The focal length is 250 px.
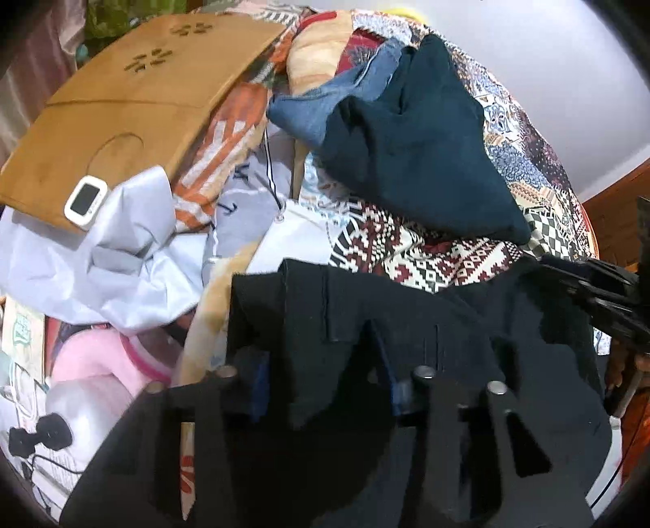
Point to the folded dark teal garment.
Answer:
[426, 154]

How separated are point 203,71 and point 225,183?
0.567ft

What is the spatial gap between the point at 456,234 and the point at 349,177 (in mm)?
120

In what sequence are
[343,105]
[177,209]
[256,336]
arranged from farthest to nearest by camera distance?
[177,209], [343,105], [256,336]

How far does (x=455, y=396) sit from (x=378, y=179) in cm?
16.8

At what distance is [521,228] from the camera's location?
8.67 inches

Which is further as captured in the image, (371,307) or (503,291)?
(503,291)

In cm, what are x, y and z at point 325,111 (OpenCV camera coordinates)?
(0.0, -13.1, 19.0)

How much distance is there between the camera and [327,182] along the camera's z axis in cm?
20.1

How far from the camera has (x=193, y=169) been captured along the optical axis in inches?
8.87

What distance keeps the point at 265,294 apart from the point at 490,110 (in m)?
0.625

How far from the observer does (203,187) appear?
0.231 meters

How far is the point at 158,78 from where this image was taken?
7.76 inches

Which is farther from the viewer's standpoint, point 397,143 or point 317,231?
point 397,143

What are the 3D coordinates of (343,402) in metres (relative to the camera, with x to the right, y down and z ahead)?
(0.007, 0.062, 0.097)

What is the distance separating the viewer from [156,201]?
16.0cm

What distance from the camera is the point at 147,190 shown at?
149 millimetres

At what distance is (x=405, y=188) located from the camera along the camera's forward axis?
20.1cm
